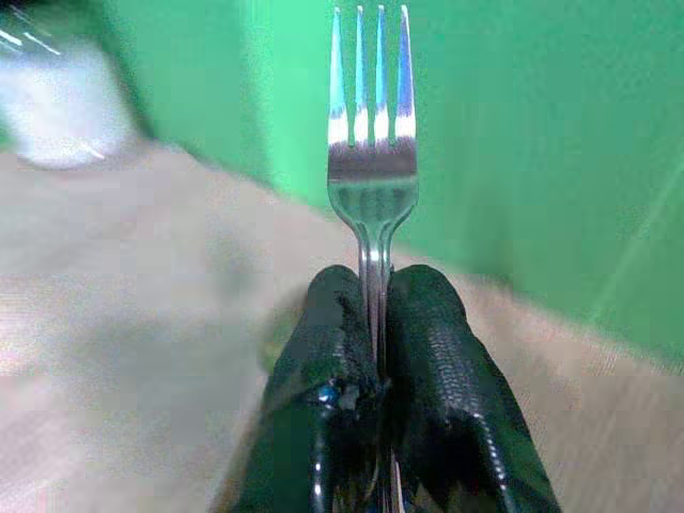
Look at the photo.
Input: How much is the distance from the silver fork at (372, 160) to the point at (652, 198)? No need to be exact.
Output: 13 cm.
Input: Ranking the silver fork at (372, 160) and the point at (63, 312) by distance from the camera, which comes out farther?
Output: The point at (63, 312).
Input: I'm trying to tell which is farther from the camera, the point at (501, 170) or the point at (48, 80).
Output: The point at (48, 80).
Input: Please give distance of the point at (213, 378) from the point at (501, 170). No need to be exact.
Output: 18 cm.
